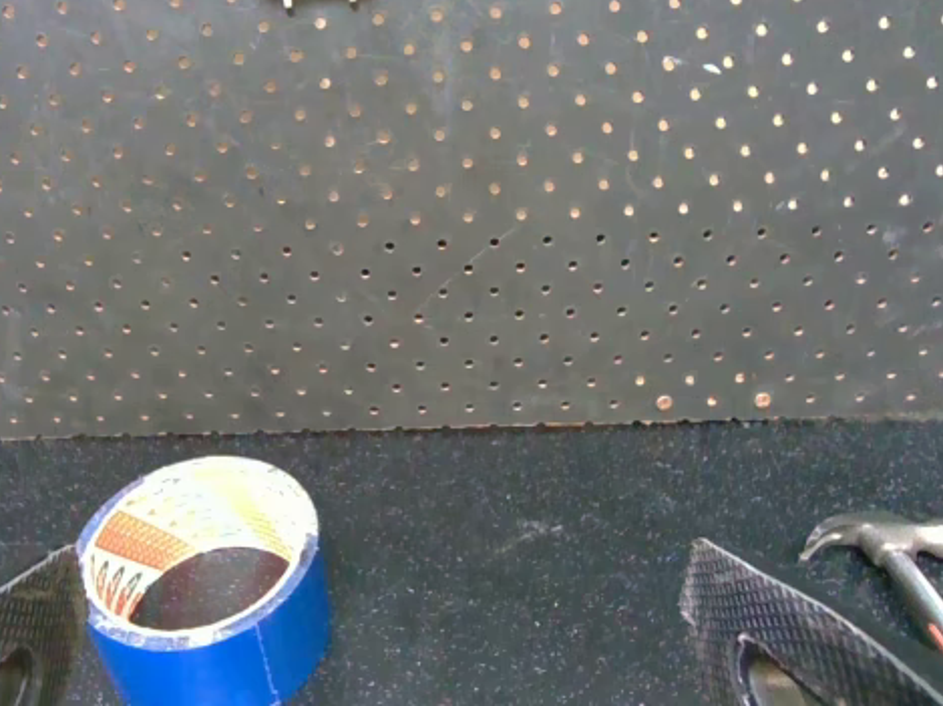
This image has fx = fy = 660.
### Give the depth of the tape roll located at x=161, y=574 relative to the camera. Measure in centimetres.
29.0 cm

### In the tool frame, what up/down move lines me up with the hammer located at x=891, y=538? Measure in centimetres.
down 11.9 cm

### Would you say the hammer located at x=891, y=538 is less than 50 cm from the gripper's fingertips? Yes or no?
yes

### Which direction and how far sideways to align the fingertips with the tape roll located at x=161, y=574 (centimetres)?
left 10.1 cm

